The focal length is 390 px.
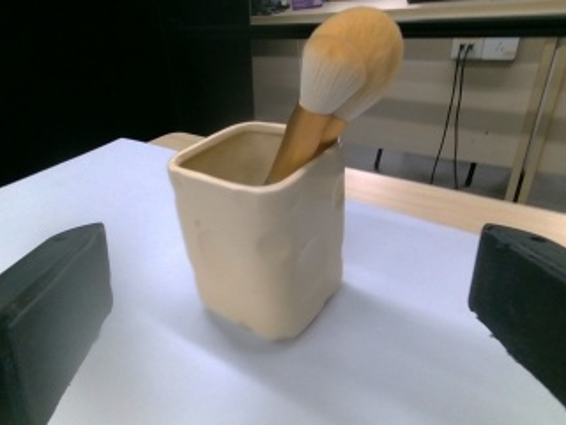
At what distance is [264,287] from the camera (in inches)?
8.04

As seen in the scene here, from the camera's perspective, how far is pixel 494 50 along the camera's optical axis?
1.164m

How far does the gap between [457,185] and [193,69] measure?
1145 mm

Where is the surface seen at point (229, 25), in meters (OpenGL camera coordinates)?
(-0.173, 0.597, -1.213)

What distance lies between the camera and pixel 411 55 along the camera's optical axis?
1307 millimetres

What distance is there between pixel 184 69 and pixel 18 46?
0.544 meters

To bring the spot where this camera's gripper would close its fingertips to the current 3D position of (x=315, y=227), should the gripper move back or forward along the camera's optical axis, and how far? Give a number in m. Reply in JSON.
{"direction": "forward", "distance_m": 0.096}

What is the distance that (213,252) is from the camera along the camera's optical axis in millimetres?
214

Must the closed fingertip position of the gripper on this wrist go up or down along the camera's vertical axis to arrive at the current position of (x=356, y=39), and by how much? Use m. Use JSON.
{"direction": "up", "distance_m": 0.088}

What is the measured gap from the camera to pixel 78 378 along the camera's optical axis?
22.0cm

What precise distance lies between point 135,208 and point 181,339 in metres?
0.195

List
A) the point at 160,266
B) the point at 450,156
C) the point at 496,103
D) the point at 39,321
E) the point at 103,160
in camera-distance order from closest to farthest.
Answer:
the point at 39,321 → the point at 160,266 → the point at 103,160 → the point at 496,103 → the point at 450,156

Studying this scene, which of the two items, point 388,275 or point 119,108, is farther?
point 119,108

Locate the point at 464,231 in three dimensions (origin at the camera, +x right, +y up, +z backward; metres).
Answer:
(0.161, -0.017, -0.354)

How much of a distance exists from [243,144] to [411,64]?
1242mm

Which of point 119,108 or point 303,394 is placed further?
point 119,108

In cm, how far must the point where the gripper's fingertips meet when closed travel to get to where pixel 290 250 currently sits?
8.5

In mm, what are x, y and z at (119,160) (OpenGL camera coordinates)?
(-225, 72, -512)

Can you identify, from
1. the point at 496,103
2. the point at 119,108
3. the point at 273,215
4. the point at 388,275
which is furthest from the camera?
the point at 496,103

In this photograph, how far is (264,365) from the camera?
222 millimetres

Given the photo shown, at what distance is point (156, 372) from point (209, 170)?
0.412ft

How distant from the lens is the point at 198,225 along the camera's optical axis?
209 millimetres

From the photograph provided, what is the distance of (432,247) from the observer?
0.305 meters

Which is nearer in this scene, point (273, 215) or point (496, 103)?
point (273, 215)

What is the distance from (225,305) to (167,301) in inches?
2.28

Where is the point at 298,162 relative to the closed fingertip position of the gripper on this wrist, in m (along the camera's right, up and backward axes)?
(0.008, 0.034, -0.099)

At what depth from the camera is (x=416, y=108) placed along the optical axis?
138.3 centimetres
